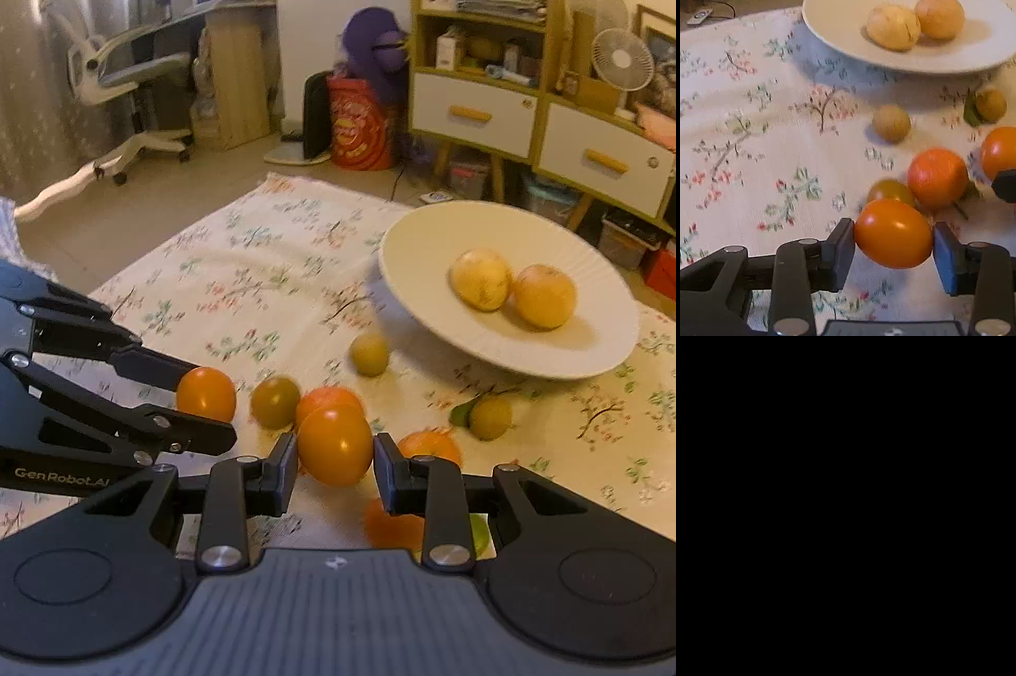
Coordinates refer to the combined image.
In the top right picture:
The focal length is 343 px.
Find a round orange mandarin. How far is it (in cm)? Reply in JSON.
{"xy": [938, 178], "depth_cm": 20.3}
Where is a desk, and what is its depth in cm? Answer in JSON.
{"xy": [697, 120], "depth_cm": 24.1}
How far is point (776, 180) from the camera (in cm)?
22.1
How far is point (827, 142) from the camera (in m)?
0.247
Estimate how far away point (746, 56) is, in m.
0.300
